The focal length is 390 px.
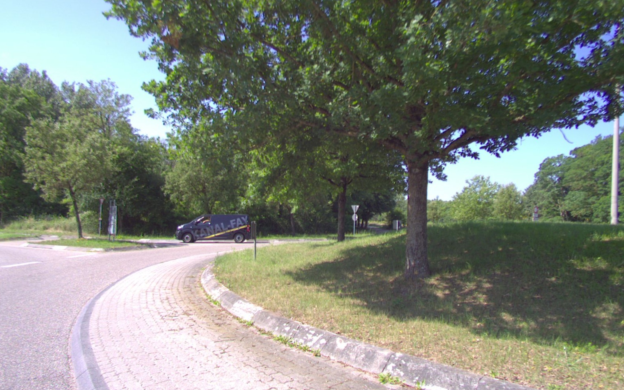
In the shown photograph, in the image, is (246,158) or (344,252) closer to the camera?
(246,158)

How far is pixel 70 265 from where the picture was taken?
12697 millimetres

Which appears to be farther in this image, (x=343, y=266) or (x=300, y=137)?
(x=343, y=266)

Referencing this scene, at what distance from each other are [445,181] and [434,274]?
7.99 m

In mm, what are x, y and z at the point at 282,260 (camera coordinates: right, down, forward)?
(-938, 2008, 12207)

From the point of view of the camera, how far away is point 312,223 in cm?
3857

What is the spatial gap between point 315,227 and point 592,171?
57.8 meters

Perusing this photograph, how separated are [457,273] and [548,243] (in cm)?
253

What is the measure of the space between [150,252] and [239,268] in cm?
1098

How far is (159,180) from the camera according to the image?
33.6m

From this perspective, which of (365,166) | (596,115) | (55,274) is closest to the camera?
(596,115)

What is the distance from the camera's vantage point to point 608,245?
7.36 m

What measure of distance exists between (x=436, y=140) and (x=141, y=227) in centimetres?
3643

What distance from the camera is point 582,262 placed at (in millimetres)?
6384

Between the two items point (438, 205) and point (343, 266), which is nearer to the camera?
point (343, 266)

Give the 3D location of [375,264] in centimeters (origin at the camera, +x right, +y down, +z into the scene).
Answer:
(143, 152, 876)

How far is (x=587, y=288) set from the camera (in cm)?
541

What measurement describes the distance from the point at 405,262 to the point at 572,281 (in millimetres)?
2974

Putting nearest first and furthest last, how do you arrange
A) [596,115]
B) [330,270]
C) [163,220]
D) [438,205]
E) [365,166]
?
[596,115]
[330,270]
[365,166]
[163,220]
[438,205]

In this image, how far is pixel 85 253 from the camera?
1685 cm

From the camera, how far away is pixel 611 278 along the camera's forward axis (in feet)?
18.8

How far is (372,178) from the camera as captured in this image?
1603 cm

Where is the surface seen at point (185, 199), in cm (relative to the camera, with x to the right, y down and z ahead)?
(-996, 36, 3052)
